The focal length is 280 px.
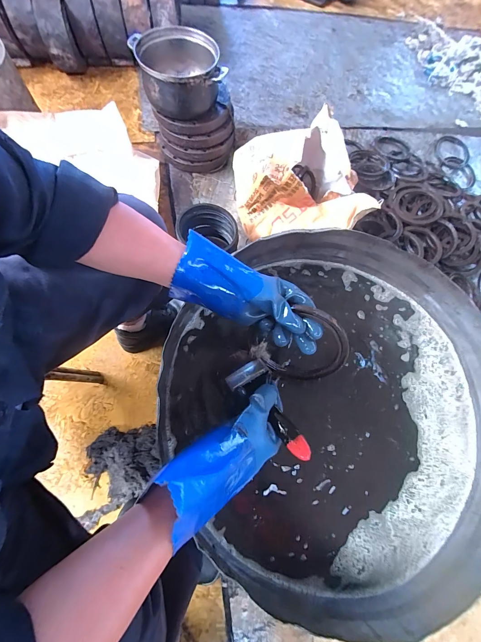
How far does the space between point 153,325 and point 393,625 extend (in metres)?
0.686

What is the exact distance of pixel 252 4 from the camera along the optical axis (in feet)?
4.136

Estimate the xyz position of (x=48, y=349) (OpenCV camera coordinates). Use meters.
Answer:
(-0.292, 0.043, 0.427)

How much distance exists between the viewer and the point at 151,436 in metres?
0.699

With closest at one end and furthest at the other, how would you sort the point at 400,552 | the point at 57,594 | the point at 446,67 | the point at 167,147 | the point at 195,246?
the point at 57,594
the point at 195,246
the point at 400,552
the point at 167,147
the point at 446,67

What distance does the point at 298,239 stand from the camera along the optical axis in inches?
19.20

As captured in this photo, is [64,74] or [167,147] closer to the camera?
[167,147]

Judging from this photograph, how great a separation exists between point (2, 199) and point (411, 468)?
0.643 metres

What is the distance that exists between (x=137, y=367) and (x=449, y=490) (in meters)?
0.720

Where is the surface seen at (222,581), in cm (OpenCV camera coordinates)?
(-4.1, 60.7, 63.6)

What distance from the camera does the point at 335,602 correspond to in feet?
1.281

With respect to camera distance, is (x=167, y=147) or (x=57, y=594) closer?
(x=57, y=594)

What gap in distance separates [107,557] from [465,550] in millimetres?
496

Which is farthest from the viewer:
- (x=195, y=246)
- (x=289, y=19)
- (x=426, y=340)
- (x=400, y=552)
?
(x=289, y=19)

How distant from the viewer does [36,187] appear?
0.270 meters

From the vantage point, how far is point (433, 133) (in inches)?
38.97

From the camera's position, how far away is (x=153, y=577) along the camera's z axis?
254 millimetres

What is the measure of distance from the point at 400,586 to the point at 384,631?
0.085 m

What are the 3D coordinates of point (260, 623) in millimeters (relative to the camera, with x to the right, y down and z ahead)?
(45, 683, 613)

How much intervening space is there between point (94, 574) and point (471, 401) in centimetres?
60.4

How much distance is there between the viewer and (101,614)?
0.726ft

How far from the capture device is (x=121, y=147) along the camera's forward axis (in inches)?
33.36
